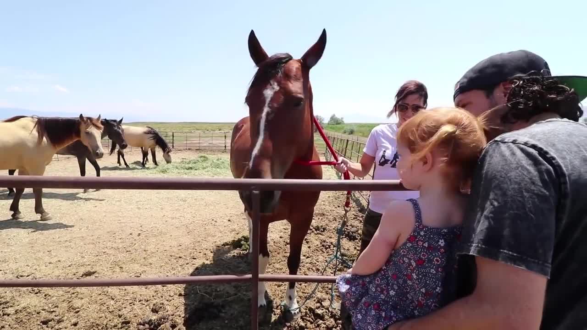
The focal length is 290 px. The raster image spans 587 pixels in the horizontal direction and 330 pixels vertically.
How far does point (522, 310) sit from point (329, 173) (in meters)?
10.9

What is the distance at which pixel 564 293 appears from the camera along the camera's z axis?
76 cm

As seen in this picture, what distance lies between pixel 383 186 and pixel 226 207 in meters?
5.85

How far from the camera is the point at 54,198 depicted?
7.85 metres

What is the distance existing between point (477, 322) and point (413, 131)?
519 millimetres

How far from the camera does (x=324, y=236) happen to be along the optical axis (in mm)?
4965

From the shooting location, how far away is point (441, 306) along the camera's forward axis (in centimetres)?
89

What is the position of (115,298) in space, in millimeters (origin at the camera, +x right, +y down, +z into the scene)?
(-1901, 1425, 3125)

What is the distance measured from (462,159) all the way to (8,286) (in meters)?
2.37

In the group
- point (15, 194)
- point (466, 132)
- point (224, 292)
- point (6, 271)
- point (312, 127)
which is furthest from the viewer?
point (15, 194)

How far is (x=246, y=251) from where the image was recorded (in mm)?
4410

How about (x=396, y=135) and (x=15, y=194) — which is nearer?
(x=396, y=135)

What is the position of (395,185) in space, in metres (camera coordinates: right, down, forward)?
(0.55, 0.11, 1.57)

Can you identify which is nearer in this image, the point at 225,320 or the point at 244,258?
the point at 225,320

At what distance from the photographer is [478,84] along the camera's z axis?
3.76 ft

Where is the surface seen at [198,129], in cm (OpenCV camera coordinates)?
(-2450, -931, 7556)

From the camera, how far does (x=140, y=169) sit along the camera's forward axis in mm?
12734

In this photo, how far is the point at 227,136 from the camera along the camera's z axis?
108 ft

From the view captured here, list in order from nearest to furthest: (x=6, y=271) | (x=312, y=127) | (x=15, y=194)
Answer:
(x=312, y=127) → (x=6, y=271) → (x=15, y=194)

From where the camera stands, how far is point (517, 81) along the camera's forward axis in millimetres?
906

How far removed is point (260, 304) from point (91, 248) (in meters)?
3.23

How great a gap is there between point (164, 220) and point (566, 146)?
20.7 ft
